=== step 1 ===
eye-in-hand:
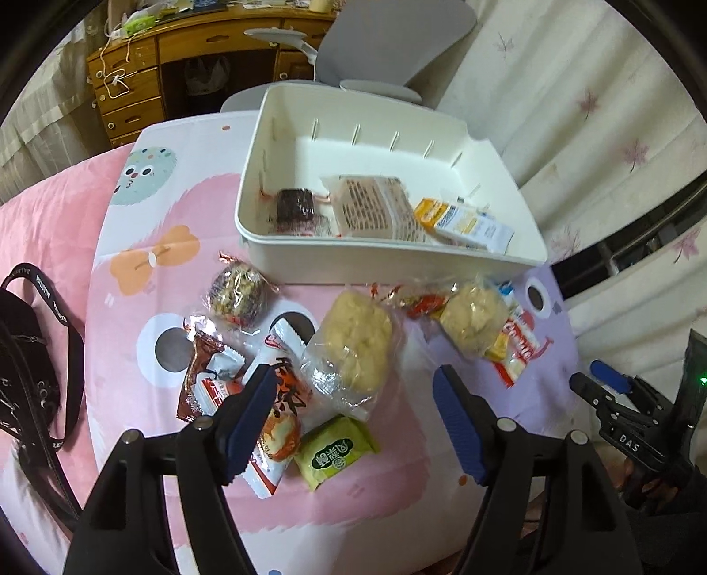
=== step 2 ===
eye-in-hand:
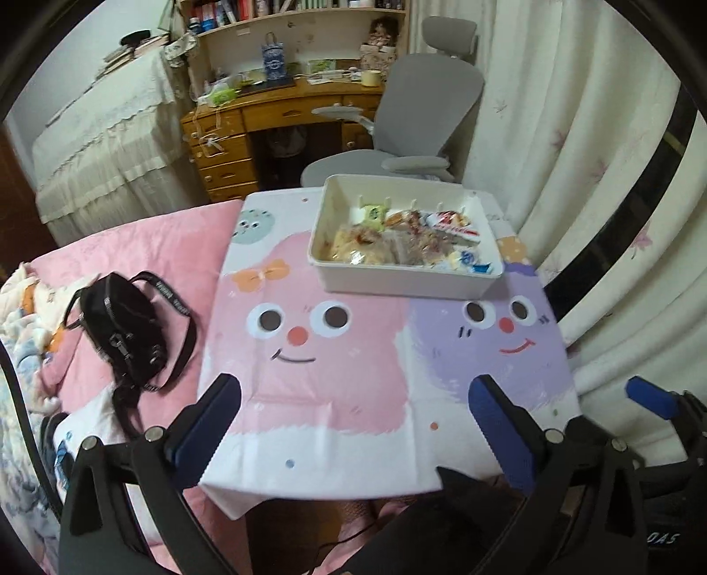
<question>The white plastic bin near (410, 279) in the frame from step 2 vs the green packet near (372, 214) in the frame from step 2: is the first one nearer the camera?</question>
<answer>yes</answer>
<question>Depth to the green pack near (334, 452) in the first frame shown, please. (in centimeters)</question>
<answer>Maybe 19.5 cm.</answer>
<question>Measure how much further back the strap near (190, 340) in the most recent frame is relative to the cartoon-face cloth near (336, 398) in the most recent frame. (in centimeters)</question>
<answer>by 15.9 cm</answer>
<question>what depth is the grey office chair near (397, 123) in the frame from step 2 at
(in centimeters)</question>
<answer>About 90.3 cm.</answer>
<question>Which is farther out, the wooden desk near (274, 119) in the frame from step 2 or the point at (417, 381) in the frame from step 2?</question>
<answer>The wooden desk near (274, 119) in the frame from step 2 is deeper.</answer>
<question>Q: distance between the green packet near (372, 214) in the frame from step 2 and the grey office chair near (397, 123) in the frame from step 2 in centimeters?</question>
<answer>I'd say 63.6 cm.</answer>
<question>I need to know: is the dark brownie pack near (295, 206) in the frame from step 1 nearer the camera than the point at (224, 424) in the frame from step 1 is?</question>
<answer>no</answer>
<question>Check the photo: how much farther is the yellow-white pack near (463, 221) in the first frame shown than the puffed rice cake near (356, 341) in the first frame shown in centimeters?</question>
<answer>Close to 7.1 cm.</answer>
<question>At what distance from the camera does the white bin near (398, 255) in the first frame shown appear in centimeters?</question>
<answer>The depth is 21.0 cm.</answer>
